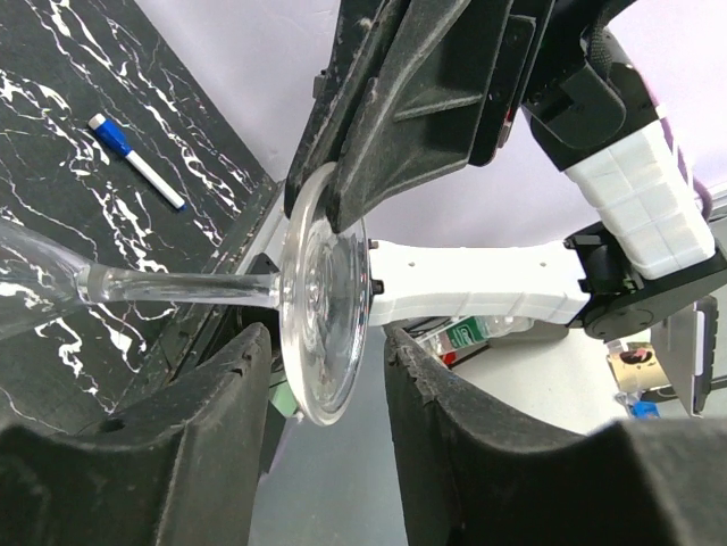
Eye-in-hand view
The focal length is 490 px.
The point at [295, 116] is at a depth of 65.5 cm.
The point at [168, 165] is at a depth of 48.8 cm.
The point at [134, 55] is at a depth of 50.6 cm.
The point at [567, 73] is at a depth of 24.9 cm.
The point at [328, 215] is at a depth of 12.7 cm.
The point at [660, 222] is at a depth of 37.2 cm.
